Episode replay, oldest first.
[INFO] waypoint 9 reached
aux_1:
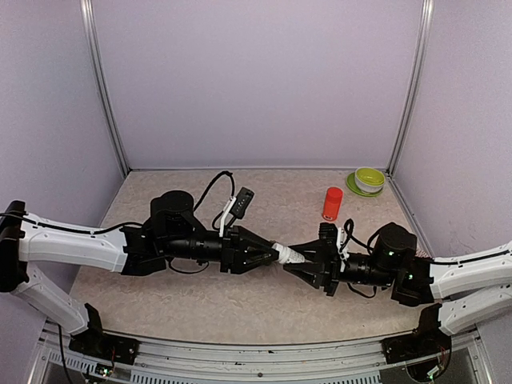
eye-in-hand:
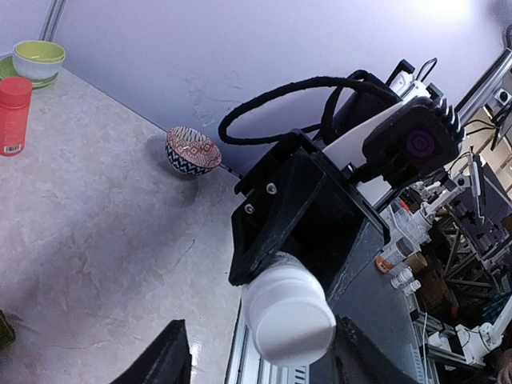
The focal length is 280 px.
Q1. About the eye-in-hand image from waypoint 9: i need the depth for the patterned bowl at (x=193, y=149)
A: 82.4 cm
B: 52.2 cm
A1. B

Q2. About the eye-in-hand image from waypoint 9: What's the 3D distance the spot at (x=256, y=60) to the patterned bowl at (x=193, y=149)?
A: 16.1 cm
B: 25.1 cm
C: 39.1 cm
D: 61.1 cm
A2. B

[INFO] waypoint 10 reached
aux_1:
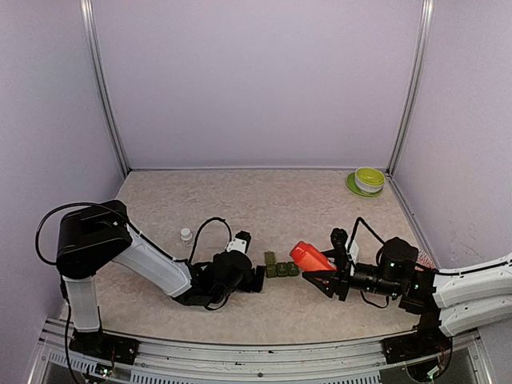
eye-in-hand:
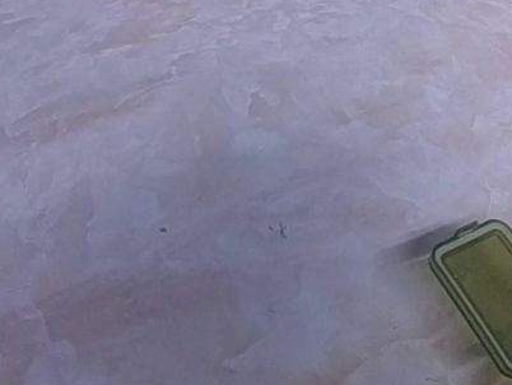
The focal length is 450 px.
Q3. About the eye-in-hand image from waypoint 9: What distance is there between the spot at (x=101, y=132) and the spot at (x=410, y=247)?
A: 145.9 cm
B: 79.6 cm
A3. B

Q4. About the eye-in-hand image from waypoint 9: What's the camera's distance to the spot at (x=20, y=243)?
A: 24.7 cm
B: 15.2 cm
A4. A

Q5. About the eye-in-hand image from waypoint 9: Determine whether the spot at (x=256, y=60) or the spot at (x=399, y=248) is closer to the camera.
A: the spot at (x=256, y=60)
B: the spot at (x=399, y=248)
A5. A

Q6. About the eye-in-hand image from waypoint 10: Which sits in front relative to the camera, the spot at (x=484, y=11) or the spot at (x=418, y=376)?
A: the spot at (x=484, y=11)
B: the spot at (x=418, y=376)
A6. B

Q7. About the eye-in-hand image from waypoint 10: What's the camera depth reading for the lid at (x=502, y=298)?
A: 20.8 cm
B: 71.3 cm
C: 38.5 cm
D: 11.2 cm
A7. D

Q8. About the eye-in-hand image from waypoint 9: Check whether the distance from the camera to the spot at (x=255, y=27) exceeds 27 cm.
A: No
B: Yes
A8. B

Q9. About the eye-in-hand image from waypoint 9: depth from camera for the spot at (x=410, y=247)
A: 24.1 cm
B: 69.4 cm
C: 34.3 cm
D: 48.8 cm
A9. B

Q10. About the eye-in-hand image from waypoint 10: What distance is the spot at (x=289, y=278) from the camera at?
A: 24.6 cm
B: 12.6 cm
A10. B

